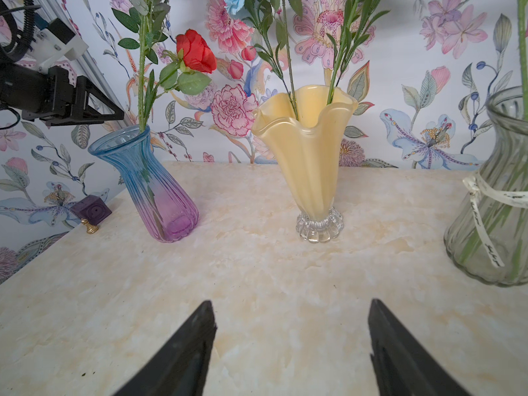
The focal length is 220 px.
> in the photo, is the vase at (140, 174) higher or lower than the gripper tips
higher
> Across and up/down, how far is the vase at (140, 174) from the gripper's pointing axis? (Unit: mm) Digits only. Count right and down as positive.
(-280, 70)
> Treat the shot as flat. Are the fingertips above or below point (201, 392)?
above
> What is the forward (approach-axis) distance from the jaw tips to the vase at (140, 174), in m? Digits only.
0.312
